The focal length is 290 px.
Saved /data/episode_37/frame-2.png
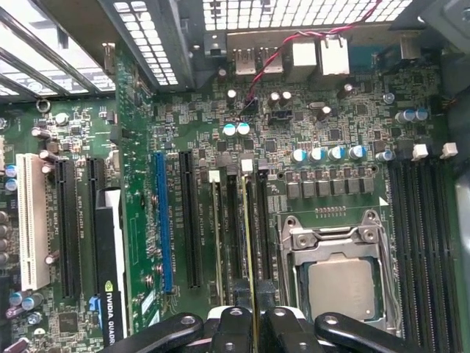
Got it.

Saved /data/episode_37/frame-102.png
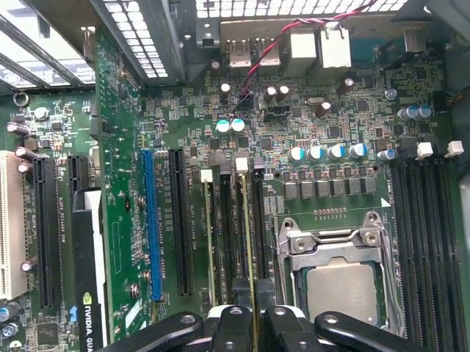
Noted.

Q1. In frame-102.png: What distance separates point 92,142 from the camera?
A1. Around 184 millimeters.

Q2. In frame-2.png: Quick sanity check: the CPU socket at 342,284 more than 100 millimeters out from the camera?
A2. Yes

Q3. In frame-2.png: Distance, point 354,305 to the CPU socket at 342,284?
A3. I get 16 millimeters.

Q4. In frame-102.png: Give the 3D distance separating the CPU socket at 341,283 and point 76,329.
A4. I get 167 millimeters.

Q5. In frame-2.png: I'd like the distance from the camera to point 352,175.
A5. That's 203 millimeters.

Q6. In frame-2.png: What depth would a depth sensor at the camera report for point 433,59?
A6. Point 433,59 sits about 210 millimeters away.

